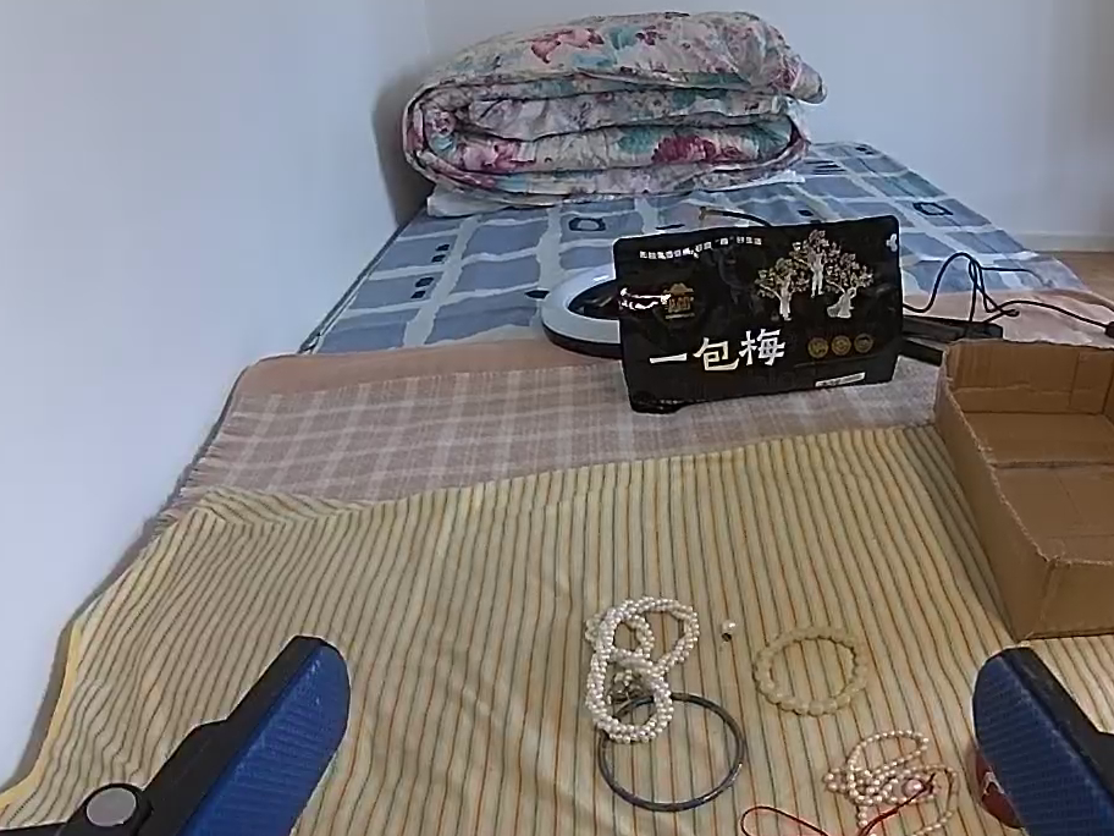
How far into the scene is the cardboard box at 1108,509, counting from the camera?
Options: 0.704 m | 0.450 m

0.450 m

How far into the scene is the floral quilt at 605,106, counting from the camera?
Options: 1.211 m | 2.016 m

1.211 m

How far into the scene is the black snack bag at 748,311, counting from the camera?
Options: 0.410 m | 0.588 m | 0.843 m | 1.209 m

0.588 m

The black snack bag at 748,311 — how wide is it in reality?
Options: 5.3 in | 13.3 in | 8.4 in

5.3 in

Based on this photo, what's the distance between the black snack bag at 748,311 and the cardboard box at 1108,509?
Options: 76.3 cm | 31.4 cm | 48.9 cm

31.4 cm

